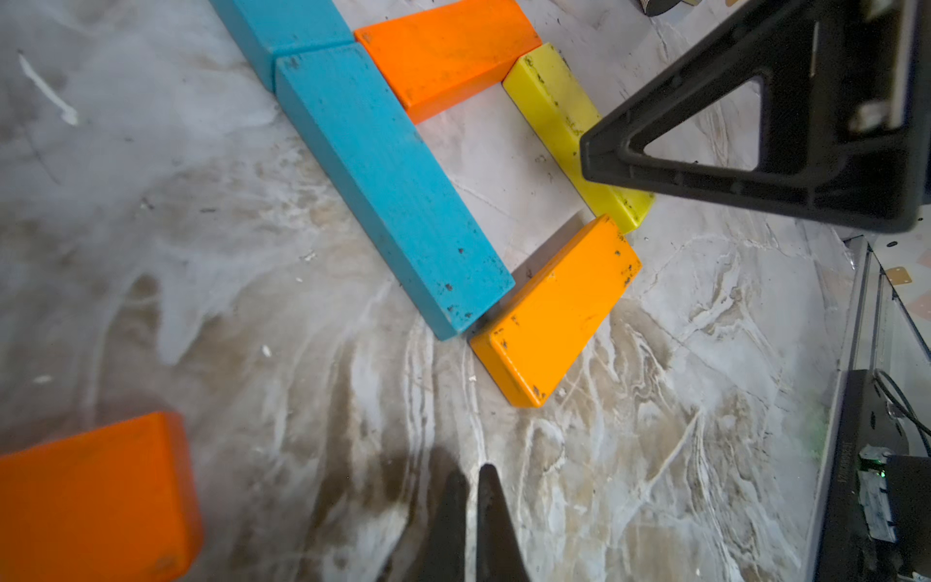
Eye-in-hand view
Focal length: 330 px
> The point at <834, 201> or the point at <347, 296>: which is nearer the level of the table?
point at <347, 296>
